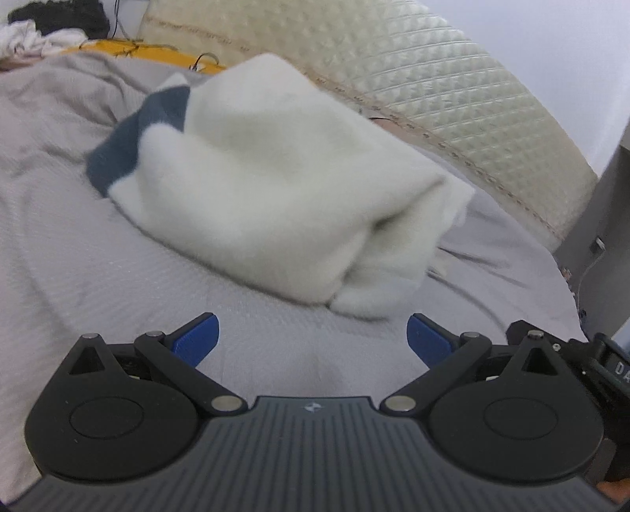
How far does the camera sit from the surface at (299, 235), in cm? 25.5 cm
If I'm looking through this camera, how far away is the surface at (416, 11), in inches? 24.0 in
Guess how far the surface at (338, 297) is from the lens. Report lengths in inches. 11.0 in
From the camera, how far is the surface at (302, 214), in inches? 10.3 in
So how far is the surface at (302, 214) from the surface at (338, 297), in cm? 8.5 cm
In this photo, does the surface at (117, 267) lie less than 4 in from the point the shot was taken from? no
